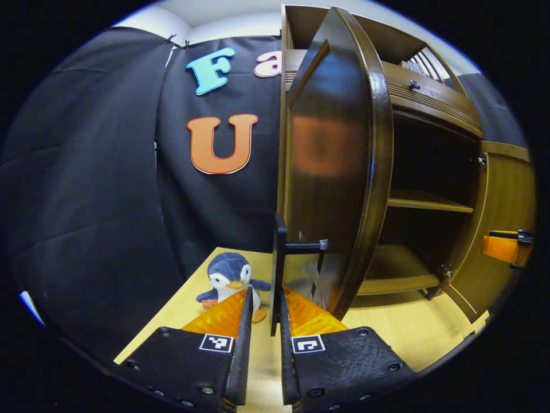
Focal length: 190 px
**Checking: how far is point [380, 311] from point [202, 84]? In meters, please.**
1.173 meters

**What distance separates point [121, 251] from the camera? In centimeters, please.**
46.9 centimeters

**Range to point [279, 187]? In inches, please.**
13.4 inches

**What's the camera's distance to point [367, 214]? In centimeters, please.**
9.1 centimeters

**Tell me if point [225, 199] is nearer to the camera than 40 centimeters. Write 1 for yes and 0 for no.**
0

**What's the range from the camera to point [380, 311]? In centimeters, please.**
38.8 centimeters

